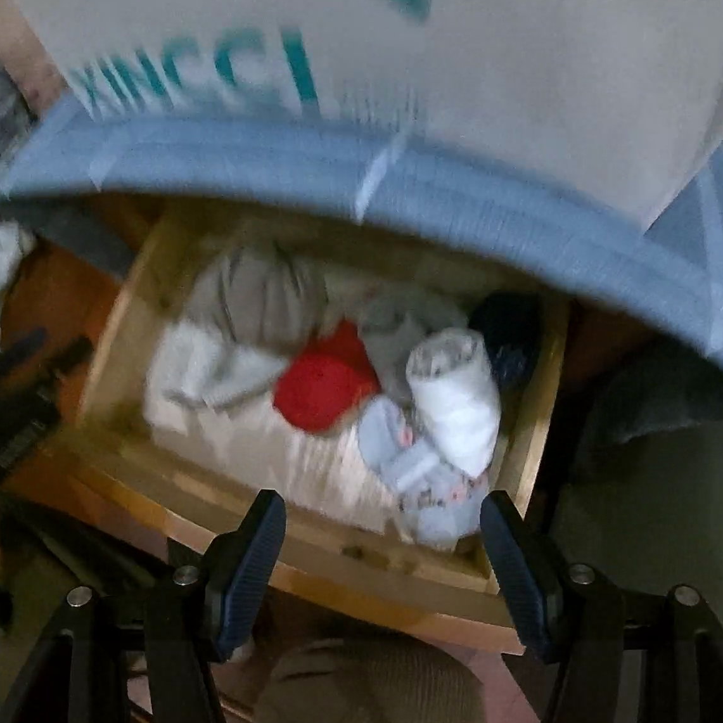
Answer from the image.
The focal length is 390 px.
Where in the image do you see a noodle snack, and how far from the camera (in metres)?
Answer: I don't see the noodle snack anywhere in the frame.
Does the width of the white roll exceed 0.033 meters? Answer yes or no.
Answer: Yes
